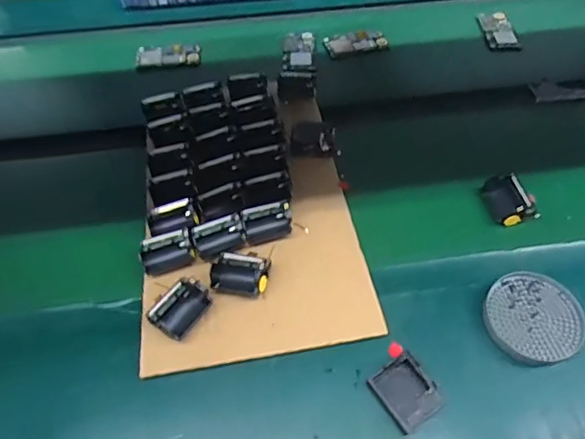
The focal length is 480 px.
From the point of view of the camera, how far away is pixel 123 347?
1.916ft

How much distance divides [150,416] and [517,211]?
55.1cm

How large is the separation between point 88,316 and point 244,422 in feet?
0.79

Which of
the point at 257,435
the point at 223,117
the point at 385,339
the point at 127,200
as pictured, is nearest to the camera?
the point at 257,435

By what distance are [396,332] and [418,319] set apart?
3.3 cm

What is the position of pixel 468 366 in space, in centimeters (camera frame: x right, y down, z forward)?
(20.8, 17.3, 56.3)

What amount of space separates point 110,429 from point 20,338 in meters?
0.16

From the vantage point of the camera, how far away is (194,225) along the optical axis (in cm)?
67.3

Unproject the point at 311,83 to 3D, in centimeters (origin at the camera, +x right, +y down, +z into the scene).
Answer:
(3.4, -24.1, 84.4)

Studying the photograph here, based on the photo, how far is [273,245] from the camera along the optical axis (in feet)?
2.19

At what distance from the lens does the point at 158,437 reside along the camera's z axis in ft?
1.73

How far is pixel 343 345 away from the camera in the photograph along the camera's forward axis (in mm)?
583

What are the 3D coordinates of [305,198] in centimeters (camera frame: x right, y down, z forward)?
(2.0, -3.2, 72.4)

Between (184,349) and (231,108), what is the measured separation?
1.335 ft

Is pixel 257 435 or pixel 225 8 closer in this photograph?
pixel 257 435

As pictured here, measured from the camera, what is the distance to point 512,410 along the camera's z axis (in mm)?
538

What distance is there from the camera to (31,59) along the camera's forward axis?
100.3cm

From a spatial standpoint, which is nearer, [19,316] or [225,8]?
[19,316]

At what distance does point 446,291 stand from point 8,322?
552 millimetres

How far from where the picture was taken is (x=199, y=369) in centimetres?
56.1

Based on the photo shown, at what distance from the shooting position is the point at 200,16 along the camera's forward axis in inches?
44.39

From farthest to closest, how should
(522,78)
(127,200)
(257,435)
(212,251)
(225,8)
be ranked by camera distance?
(225,8) → (522,78) → (127,200) → (212,251) → (257,435)

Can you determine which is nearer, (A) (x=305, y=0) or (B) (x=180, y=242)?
(B) (x=180, y=242)
